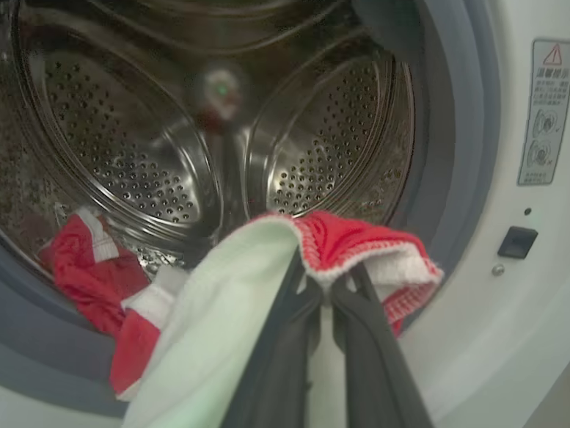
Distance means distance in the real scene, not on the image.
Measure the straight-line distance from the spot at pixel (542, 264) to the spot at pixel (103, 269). approximately 31.8 cm
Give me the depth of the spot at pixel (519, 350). approximately 24.4 cm
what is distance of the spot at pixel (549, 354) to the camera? approximately 25.2 cm
